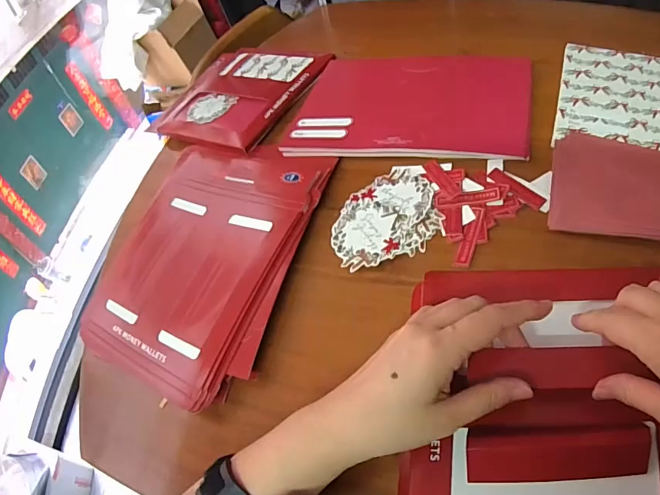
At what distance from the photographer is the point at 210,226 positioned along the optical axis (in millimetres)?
473

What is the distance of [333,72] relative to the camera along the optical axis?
1.853 ft

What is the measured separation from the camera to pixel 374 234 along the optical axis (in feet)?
1.359

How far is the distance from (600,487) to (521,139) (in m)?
0.326

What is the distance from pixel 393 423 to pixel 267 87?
45.9 centimetres

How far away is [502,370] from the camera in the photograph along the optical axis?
29.9 centimetres

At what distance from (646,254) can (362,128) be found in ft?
1.003

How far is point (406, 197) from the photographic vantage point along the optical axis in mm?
428

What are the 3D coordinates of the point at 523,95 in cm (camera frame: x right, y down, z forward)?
(20.1, -16.7, 45.7)

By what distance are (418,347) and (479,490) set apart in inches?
4.36

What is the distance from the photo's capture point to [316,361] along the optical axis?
369 millimetres

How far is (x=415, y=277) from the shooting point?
382mm

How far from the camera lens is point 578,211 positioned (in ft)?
1.150

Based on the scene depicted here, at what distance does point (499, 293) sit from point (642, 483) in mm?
182

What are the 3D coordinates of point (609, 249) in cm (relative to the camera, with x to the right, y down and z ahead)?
(22.6, 0.0, 33.7)

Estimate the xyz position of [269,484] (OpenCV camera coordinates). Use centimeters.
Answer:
(-4.5, 14.5, 26.8)

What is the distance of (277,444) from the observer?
28.0 centimetres
